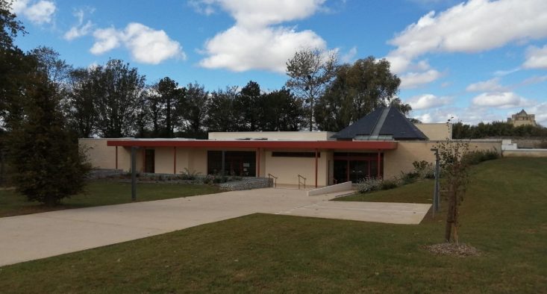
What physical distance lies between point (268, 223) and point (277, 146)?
70.2 ft

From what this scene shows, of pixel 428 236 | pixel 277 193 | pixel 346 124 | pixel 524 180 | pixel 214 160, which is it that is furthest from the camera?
pixel 346 124

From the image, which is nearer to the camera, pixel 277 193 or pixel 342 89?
pixel 277 193

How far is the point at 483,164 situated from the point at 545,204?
1362 centimetres

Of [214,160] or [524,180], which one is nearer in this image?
[524,180]

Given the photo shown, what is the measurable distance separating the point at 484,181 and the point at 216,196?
41.0ft

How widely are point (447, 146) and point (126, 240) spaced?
19134mm

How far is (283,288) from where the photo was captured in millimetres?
5141

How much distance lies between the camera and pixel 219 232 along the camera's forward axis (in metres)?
9.20

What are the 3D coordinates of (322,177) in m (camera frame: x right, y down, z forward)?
(3.67, 2.29, 32.09)

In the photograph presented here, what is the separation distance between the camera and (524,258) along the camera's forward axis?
663 cm

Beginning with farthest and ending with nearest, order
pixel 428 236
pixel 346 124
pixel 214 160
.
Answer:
pixel 346 124
pixel 214 160
pixel 428 236

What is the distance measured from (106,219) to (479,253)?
30.8ft

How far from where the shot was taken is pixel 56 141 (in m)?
13.9

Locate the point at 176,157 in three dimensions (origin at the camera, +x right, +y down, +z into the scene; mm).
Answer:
(-8625, 896, 37688)

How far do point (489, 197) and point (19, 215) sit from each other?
52.1ft

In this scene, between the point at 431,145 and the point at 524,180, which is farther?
the point at 431,145

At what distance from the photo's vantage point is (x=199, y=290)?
506 cm

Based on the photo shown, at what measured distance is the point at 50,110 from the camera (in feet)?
46.5

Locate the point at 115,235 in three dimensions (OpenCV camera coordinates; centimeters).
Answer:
(-348, 194, 931)

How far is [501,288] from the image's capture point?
5117 millimetres

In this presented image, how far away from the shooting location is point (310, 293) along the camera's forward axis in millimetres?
4945

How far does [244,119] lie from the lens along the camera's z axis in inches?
2441
